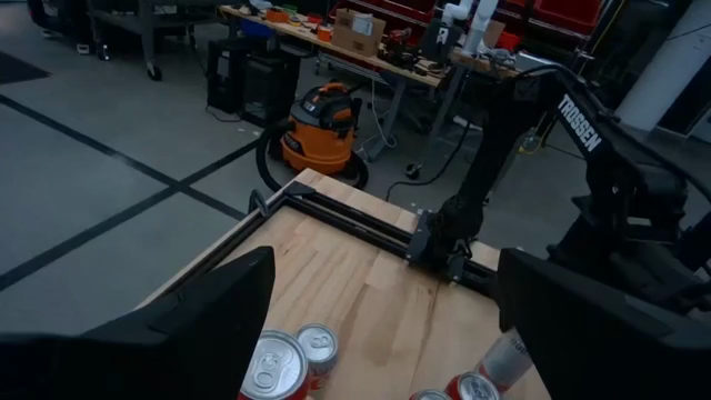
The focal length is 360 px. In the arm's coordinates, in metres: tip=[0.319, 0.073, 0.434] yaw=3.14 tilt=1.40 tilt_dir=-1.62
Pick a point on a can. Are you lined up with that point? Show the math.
Can: at (274, 378)
Spot straight below the gripper: below the picture
Gap right in the picture ~ -0.025 m
Gap up in the picture ~ 0.066 m
Picture right, in the arm's axes = (cos(yaw), sin(yaw)) = (cos(3.14), sin(3.14)) = (-1.000, 0.002)
Picture up, in the arm's axes = (-sin(yaw), cos(yaw)) = (-0.002, -1.000)
Move = gap right * picture right + gap up * picture up = -0.025 * (-1.000, 0.002) + 0.066 * (-0.002, -1.000) = (0.025, -0.066) m
Target = tip + move = (0.319, 0.073) + (0.025, -0.066) = (0.344, 0.007) m
Length of the move = sqrt(0.025**2 + (-0.066)**2) = 0.071 m
Lined up (within 0.02 m)? 0.071 >= 0.02, so no
